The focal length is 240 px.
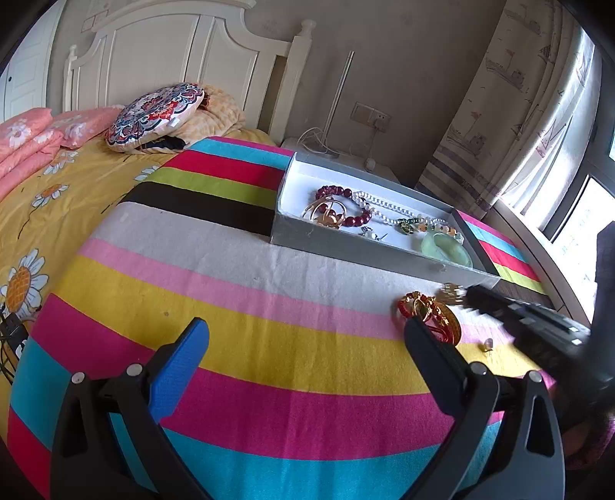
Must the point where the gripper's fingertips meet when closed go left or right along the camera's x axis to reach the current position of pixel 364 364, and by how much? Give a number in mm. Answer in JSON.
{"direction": "right", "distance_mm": 40}

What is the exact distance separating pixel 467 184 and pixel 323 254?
2.657 ft

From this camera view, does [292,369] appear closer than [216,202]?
Yes

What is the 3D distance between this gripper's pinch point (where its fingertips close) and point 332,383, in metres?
0.050

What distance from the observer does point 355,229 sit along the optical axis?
0.856ft

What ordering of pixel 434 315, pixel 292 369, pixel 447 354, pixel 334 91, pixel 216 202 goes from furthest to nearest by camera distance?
1. pixel 334 91
2. pixel 216 202
3. pixel 434 315
4. pixel 292 369
5. pixel 447 354

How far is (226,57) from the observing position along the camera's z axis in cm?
70.2

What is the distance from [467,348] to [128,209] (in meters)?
0.364

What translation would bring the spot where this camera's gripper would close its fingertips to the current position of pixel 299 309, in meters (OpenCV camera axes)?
(-0.005, 0.006, 0.038)

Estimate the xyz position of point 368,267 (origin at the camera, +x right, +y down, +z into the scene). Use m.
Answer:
(0.059, 0.014, 0.222)

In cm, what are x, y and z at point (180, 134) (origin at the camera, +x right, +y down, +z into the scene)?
(-39.9, -37.6, 60.4)

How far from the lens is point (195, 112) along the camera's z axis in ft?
2.197

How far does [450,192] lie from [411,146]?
1.207ft

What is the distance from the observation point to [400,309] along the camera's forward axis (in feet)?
0.626

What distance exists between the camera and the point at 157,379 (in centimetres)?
6.1

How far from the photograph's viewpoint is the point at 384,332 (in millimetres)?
172

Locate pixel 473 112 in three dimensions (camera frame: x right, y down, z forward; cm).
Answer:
(61.2, -51.7, 59.2)

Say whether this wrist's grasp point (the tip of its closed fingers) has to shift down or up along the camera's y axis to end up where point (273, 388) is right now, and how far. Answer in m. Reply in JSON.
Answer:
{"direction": "down", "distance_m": 0.044}

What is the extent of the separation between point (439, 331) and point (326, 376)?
111 mm

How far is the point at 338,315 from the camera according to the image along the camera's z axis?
0.174 m

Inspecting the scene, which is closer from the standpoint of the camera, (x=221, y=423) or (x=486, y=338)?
(x=221, y=423)

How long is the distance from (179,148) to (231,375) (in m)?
0.742

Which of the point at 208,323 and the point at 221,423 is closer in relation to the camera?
the point at 221,423

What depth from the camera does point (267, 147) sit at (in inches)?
15.47

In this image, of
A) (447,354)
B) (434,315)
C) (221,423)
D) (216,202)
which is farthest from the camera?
(216,202)

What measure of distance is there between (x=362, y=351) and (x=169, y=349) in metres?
0.125

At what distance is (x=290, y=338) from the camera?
0.491 ft
